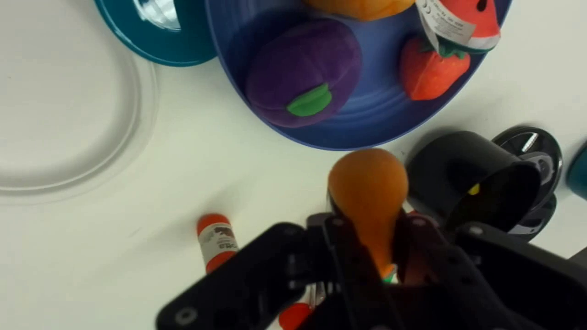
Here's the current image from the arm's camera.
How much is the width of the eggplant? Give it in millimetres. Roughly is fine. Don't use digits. eighty-two millimetres
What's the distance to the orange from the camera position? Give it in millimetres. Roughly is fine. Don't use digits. one hundred forty millimetres
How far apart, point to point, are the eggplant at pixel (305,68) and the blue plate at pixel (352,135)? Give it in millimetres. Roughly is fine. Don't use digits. one hundred sixteen millimetres
